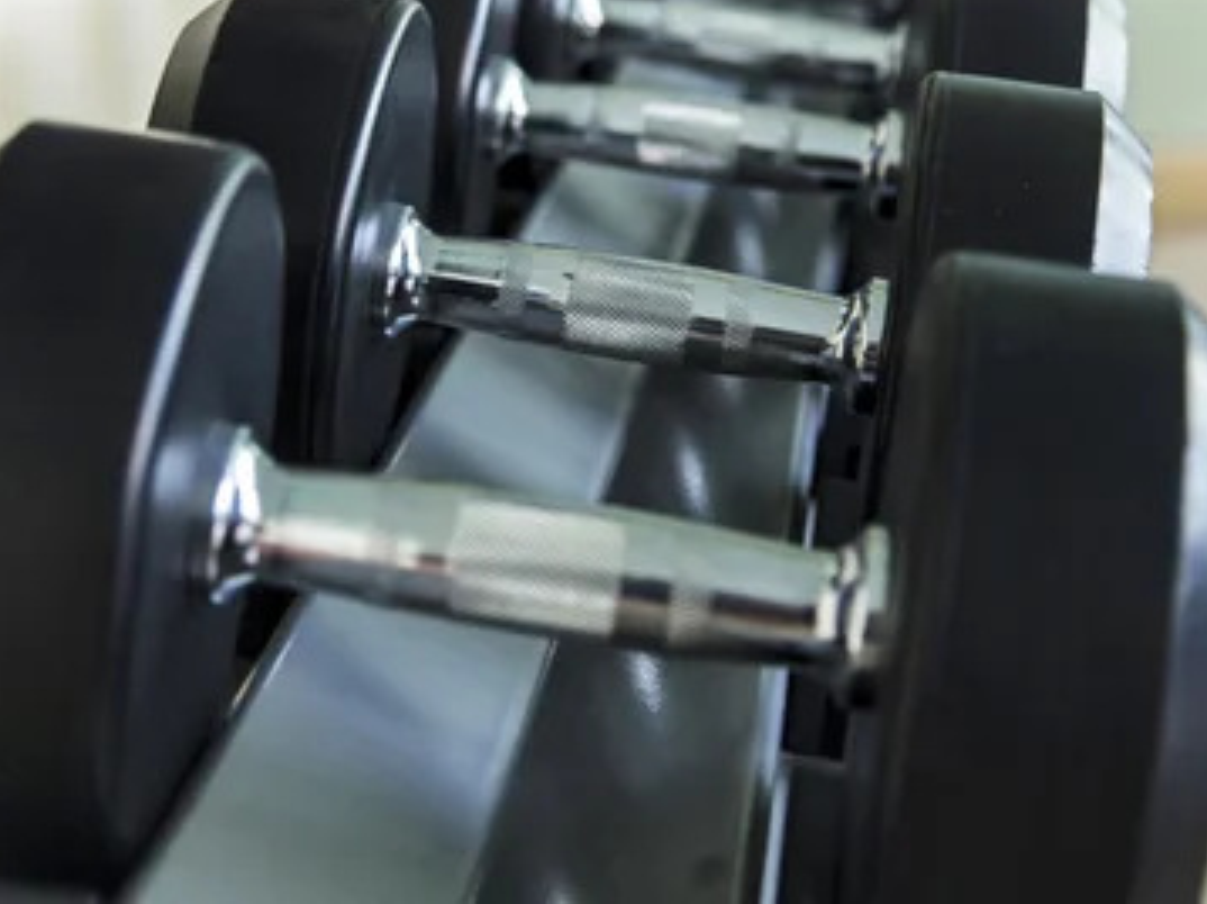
For this image, determine the depth of the dumbbell at [173, 511].
A: 63 cm
B: 99 cm
A
The knurled metal grip at [544, 568], length end to end?
A: 14 cm
B: 20 cm
C: 6 cm
D: 9 cm
A
What's the camera depth reading for the knurled metal grip at [544, 568]?
A: 206 cm
B: 140 cm
C: 65 cm
D: 95 cm
C
